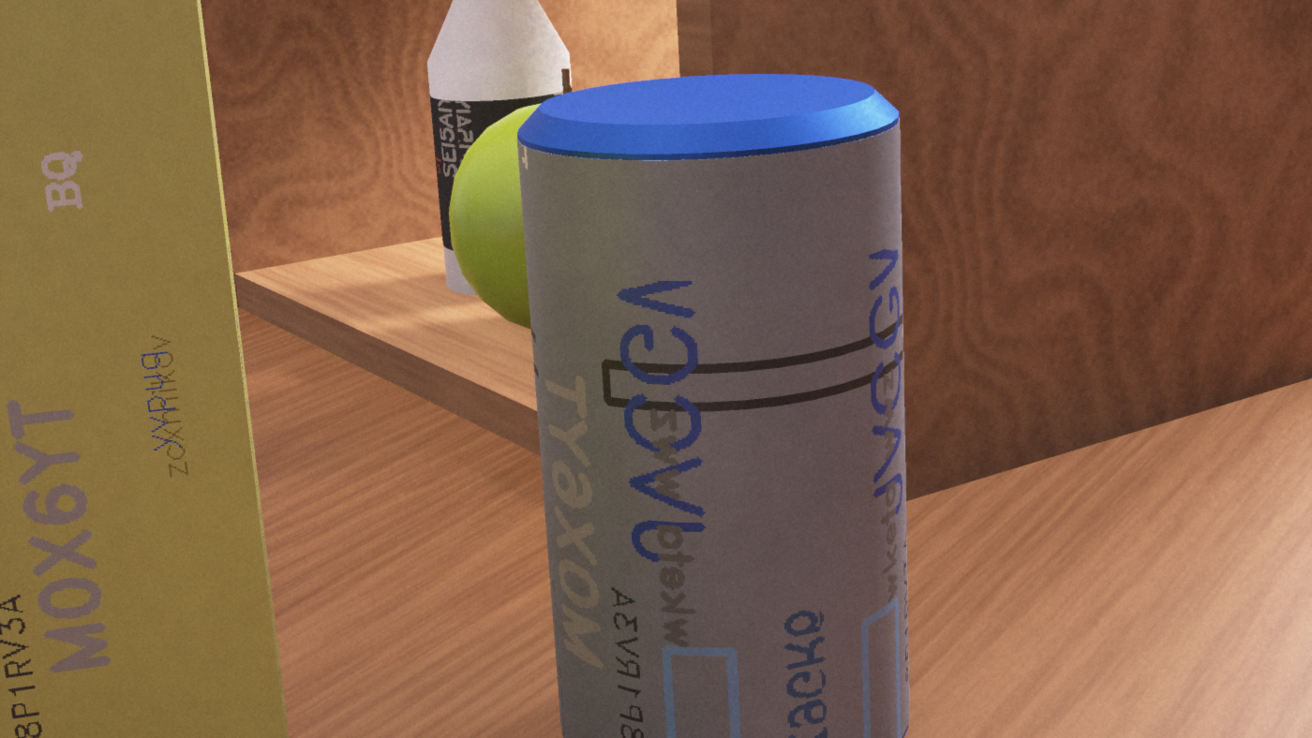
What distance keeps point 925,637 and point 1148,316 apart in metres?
0.15

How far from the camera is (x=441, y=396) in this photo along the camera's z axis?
0.57 metres

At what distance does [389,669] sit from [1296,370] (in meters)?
0.30

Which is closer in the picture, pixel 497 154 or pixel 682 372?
pixel 682 372

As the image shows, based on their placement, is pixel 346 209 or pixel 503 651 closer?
pixel 503 651

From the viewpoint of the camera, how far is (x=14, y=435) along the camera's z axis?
249 millimetres

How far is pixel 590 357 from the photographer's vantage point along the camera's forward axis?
30.8cm

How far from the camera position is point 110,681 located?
26.1cm

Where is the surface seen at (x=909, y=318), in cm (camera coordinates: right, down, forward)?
(6.3, -1.2, 45.9)

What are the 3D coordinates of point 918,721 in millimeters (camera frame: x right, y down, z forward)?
(50, 68, 357)

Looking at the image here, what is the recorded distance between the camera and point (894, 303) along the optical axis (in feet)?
1.04

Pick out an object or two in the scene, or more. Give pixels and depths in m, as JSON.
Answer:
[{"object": "can", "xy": [722, 405], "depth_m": 0.302}]

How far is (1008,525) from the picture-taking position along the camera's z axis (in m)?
0.45

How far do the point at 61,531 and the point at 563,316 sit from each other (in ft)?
0.30

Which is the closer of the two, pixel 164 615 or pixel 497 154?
pixel 164 615

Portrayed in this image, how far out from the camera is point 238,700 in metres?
0.27

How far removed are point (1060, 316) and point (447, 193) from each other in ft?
0.80

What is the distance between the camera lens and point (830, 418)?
308 millimetres
